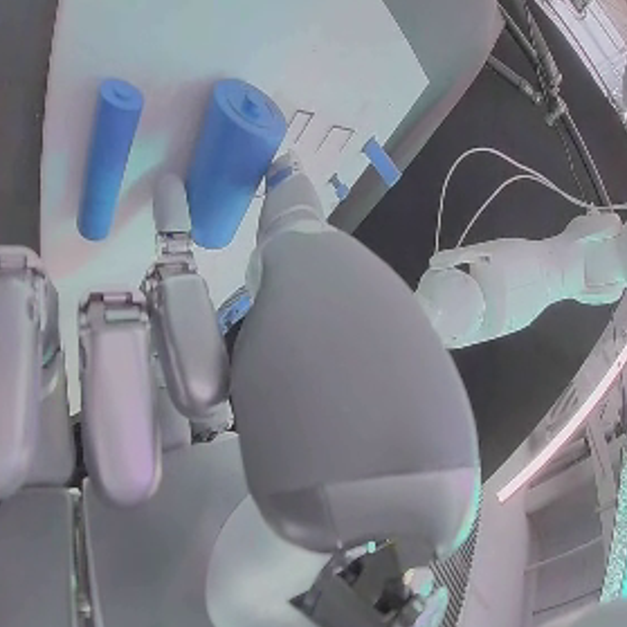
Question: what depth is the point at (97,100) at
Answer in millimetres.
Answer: Estimated at 63 millimetres.

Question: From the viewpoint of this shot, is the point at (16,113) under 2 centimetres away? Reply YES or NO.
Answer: NO.

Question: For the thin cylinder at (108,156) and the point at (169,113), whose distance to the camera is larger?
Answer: The point at (169,113) lies farther out.

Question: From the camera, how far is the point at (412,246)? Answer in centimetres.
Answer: Its depth is about 80.6 centimetres.

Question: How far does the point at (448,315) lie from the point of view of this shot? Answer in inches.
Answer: I'd estimate 15.6 inches.

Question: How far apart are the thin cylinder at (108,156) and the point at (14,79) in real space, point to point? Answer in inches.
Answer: Straight line: 1.4 inches.

